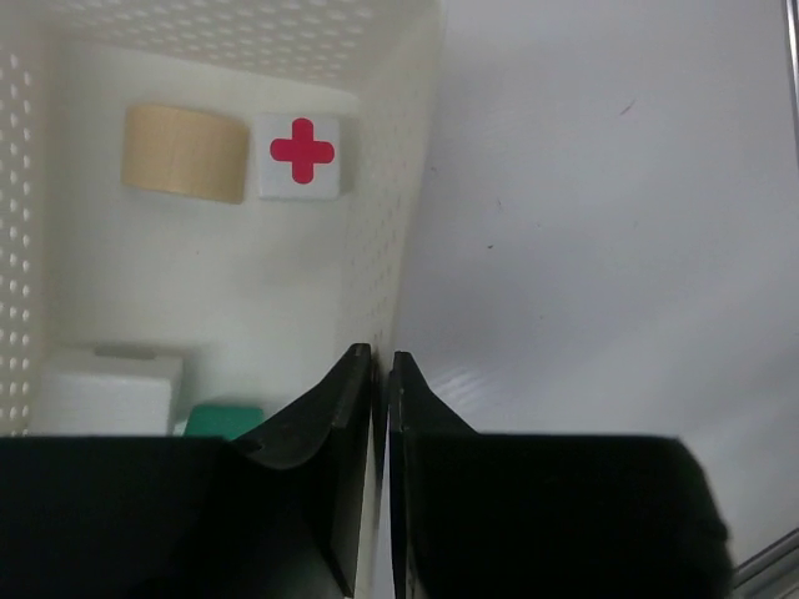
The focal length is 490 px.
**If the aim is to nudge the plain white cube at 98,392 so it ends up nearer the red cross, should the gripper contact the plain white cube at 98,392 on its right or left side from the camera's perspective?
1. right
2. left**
2

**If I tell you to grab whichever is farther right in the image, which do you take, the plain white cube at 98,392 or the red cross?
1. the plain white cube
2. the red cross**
2

